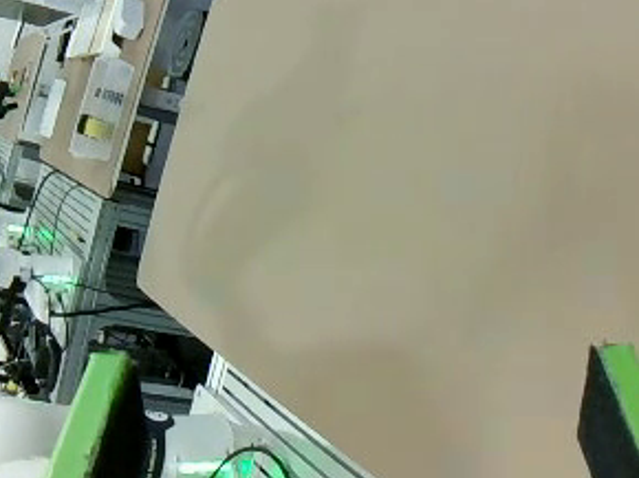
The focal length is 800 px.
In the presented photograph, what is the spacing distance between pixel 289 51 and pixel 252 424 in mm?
533

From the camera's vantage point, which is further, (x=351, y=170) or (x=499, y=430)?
(x=351, y=170)

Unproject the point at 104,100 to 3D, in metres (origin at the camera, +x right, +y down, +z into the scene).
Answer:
(-0.613, -0.386, 2.191)

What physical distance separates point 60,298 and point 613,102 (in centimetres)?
184.8

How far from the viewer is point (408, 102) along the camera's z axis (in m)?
0.74

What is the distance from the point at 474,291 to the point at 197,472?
64.2cm

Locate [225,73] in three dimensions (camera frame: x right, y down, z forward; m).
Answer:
(-0.138, -0.240, 1.143)

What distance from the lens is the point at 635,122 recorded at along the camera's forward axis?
51.3 cm

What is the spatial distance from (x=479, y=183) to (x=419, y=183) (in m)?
0.07

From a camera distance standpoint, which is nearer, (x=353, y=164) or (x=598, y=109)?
(x=598, y=109)

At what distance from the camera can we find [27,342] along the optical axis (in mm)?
2369

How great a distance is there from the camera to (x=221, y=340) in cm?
97.5

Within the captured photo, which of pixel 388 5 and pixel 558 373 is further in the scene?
pixel 388 5

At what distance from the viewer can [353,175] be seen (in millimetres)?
798

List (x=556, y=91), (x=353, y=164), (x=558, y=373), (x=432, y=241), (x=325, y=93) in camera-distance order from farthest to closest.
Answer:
(x=325, y=93) → (x=353, y=164) → (x=432, y=241) → (x=556, y=91) → (x=558, y=373)

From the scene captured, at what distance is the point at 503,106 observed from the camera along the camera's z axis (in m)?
0.63

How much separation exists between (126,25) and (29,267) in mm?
751

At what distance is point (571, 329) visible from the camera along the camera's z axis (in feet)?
1.74

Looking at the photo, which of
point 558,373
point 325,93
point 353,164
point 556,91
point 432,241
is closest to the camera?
point 558,373

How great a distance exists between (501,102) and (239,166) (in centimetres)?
47.6

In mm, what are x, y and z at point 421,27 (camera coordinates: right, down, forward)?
(99, -204, 749)

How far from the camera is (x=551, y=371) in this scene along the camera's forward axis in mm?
535

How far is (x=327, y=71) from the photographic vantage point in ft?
2.92
